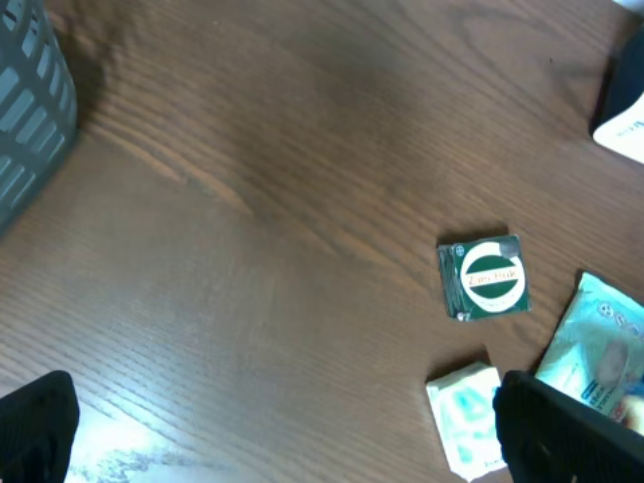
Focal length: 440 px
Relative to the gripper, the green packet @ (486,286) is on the right.
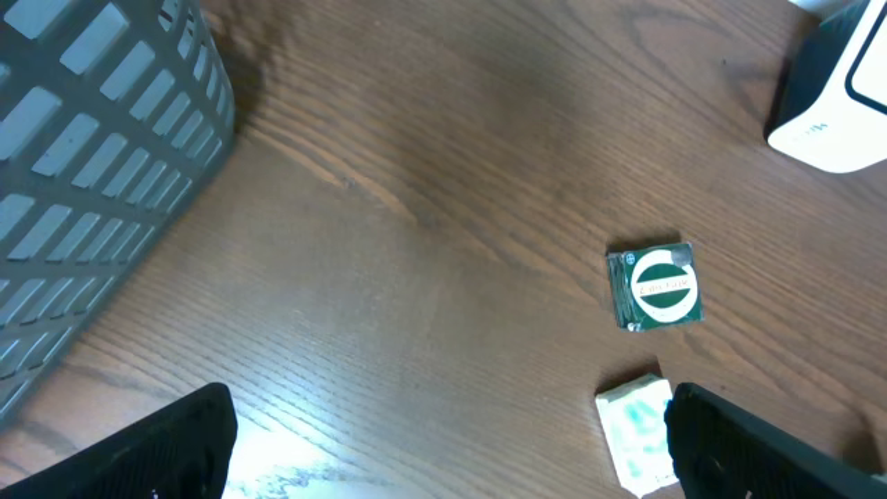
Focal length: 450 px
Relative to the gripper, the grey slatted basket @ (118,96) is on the left.
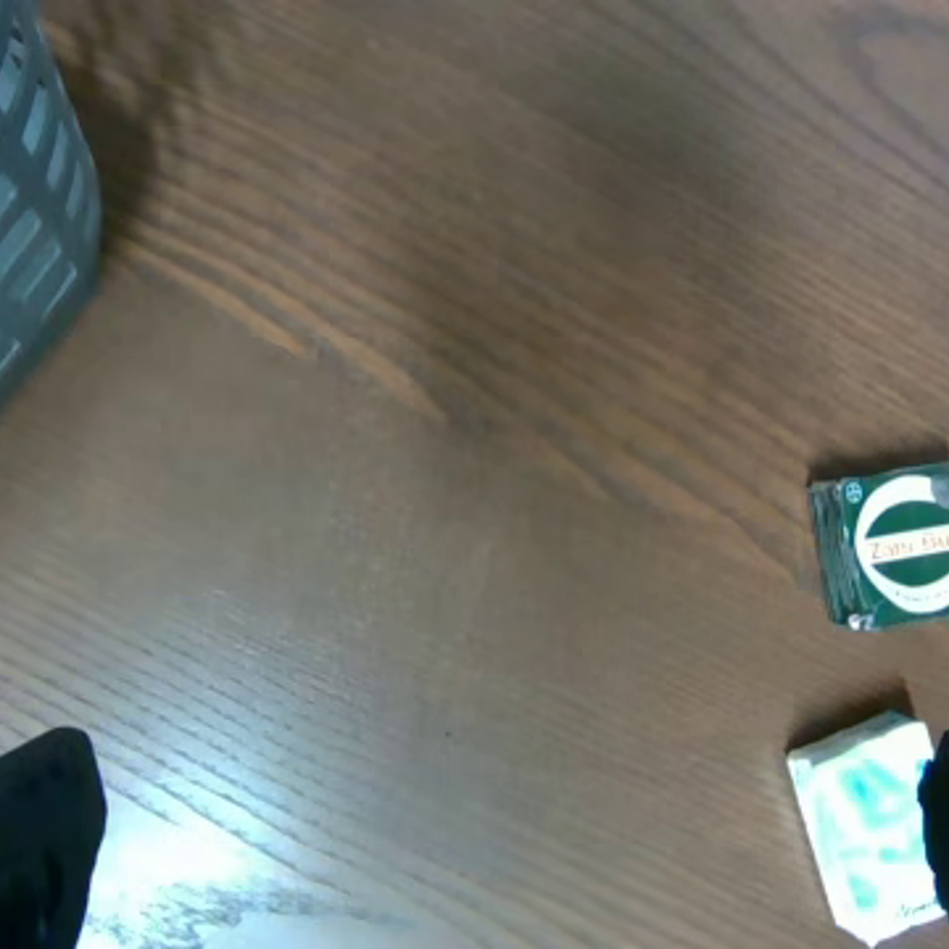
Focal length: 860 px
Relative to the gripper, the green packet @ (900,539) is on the right.
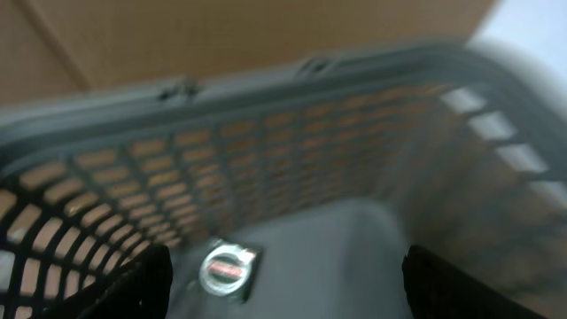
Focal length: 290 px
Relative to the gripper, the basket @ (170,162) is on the left.
